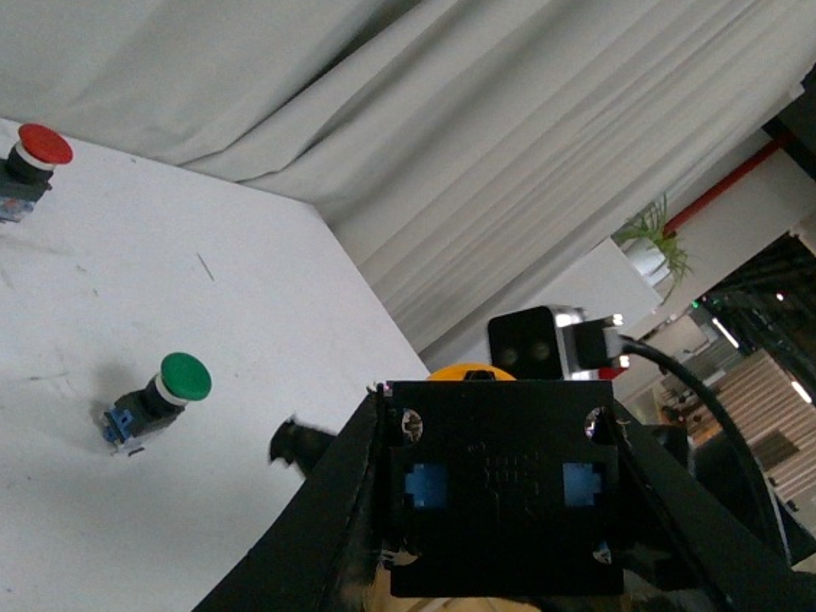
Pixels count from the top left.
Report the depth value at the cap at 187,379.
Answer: The depth is 38.8 cm.
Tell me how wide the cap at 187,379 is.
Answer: Probably around 3.7 cm.
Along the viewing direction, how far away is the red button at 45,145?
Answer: Maybe 42.1 cm.
